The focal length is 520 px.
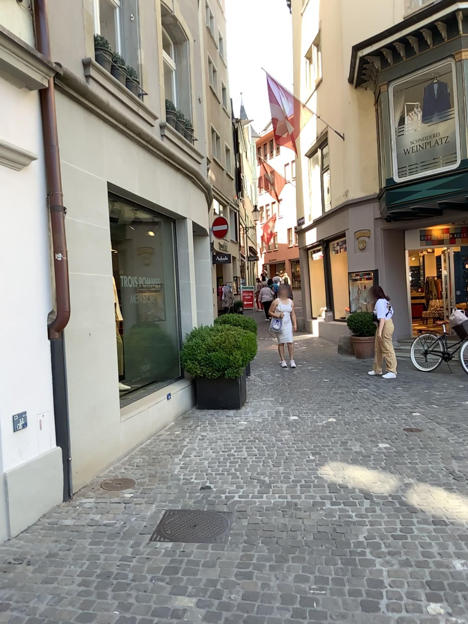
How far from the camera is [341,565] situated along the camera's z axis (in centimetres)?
300

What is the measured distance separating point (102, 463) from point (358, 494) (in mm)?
2260

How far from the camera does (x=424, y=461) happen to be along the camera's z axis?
4613 mm

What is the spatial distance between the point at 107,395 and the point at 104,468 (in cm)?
66

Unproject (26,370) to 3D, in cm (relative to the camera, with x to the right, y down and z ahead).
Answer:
(-149, 43, 370)

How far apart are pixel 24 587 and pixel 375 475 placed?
109 inches

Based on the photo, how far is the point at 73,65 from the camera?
175 inches

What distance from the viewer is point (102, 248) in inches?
189

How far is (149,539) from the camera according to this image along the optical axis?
3402mm

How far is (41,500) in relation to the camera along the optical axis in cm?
377

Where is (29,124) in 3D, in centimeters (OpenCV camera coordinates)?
(-149, -135, 377)

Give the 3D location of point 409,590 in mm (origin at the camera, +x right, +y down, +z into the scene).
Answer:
(923, 1479, 2744)

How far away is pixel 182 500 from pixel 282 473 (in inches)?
37.4

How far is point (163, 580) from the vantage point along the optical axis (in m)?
2.90

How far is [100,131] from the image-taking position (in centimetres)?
489

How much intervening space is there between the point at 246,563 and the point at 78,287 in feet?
8.67

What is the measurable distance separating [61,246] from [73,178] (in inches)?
32.6

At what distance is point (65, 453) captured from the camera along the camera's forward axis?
403 cm
